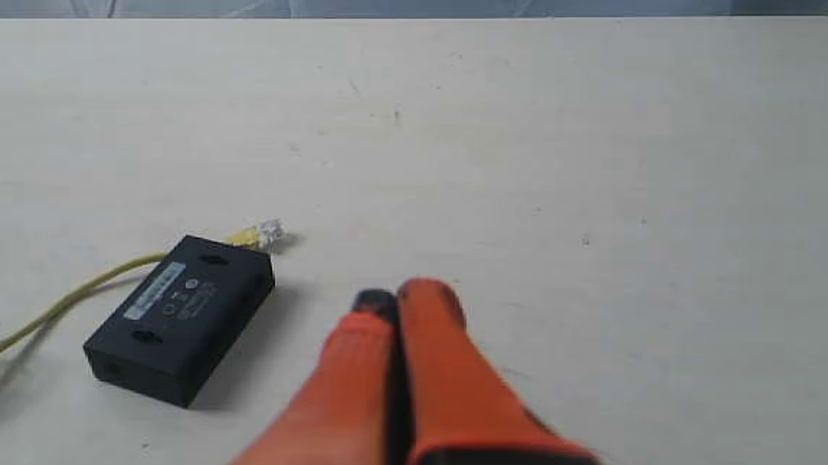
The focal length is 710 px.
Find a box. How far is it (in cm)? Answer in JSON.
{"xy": [179, 317], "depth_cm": 34.4}
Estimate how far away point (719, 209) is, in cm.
42.2
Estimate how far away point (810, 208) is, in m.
0.418
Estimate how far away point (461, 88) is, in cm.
56.7
